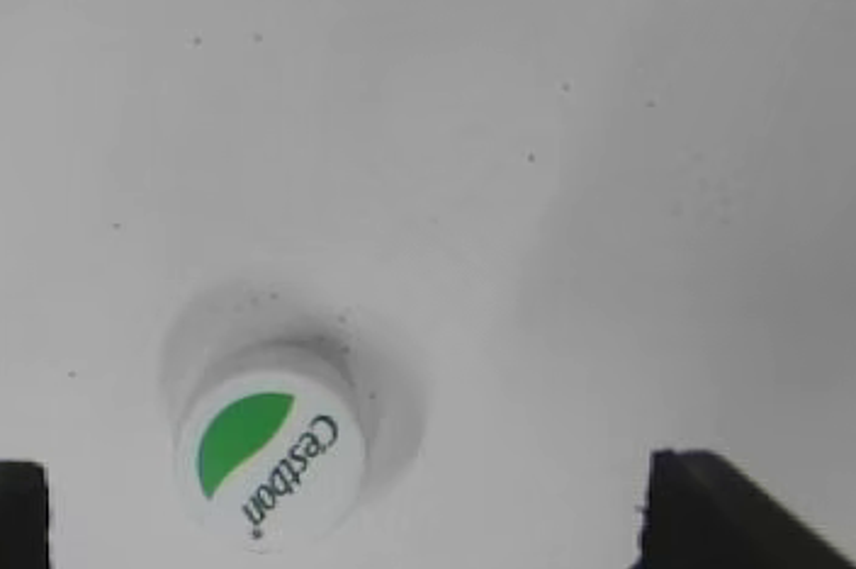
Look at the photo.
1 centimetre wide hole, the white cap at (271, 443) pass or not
No
